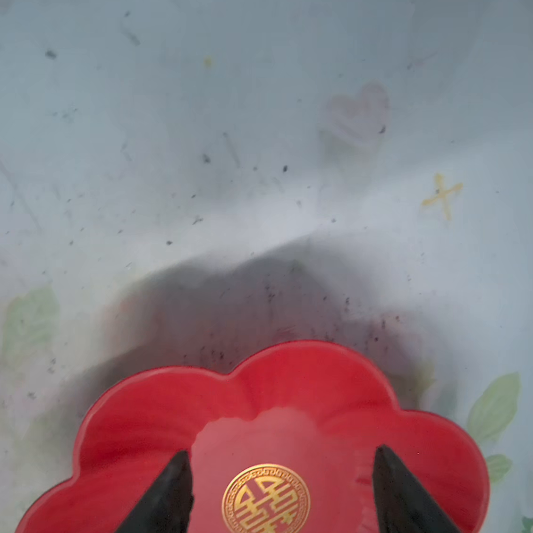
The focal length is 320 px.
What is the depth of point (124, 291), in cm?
19.0
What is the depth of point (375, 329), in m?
0.204
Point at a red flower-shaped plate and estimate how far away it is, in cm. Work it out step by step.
Pixel: (161, 404)
Endpoints: (74, 447), (478, 447)
Apparent size = 478 - 74 = 404 px
True size ≈ 19.8 cm
Distance = focal length * true size / apparent size = 320 * 19.8 / 404 = 15.7 cm
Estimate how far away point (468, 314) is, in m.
0.207
